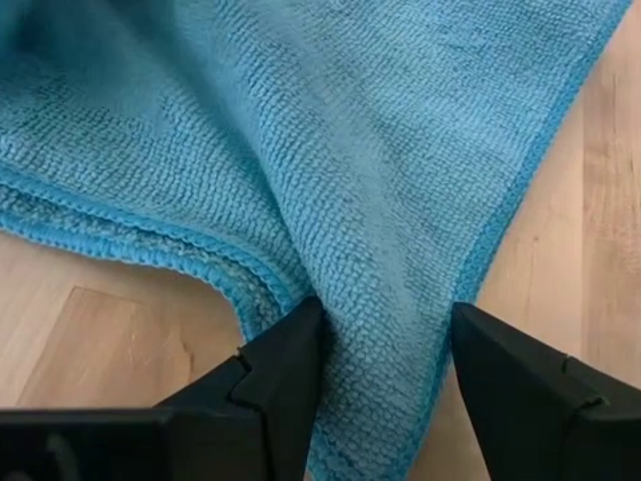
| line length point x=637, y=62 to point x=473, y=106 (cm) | 7.5 |
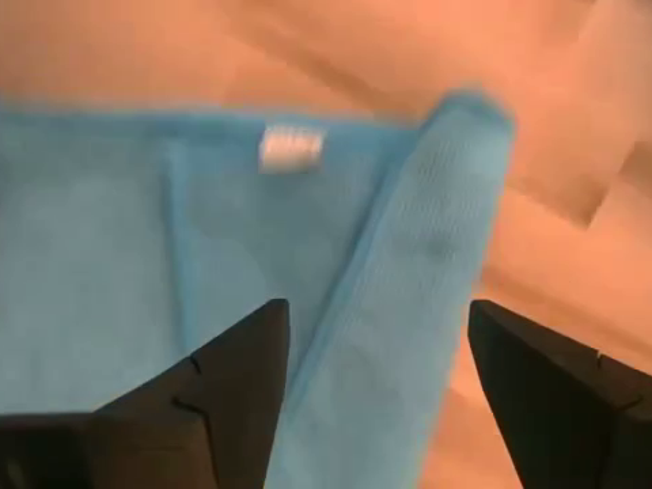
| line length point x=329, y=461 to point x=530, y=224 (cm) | 13.4 |
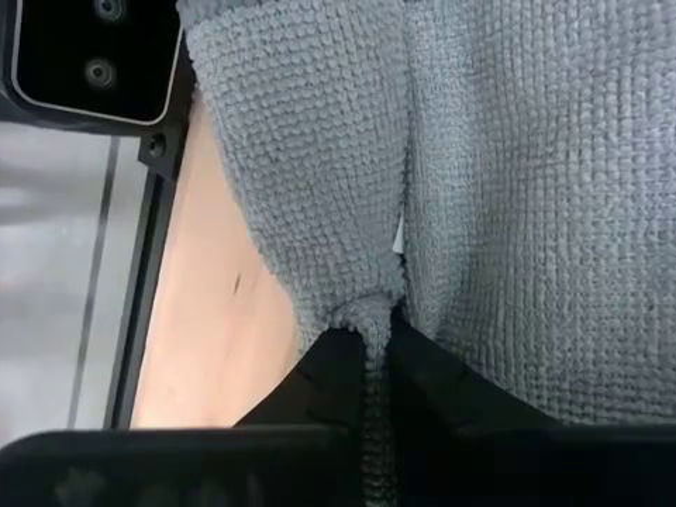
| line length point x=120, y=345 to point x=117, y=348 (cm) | 0.3 |
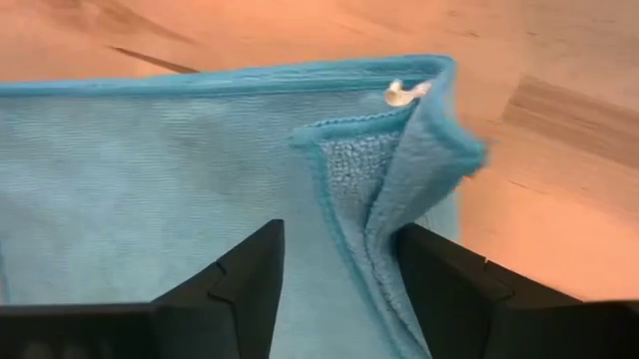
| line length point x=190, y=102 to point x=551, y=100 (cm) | 14.9 |
